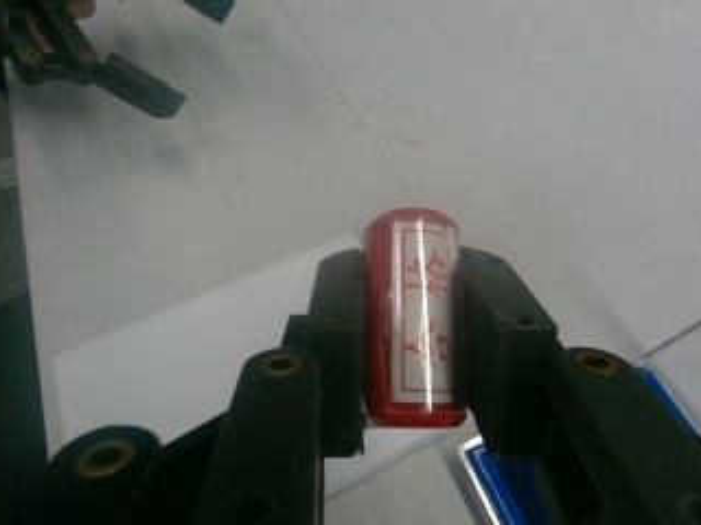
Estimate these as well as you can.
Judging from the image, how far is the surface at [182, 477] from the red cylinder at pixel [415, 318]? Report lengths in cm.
approx. 4.7 centimetres
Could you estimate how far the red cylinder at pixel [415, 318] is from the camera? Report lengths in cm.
approx. 9.0 centimetres
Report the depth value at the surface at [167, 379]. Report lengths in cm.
approx. 21.1 centimetres
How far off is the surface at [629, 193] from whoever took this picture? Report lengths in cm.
approx. 25.2 centimetres
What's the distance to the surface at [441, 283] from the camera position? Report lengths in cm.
approx. 9.3 centimetres
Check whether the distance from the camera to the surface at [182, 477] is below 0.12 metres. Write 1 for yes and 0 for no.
1
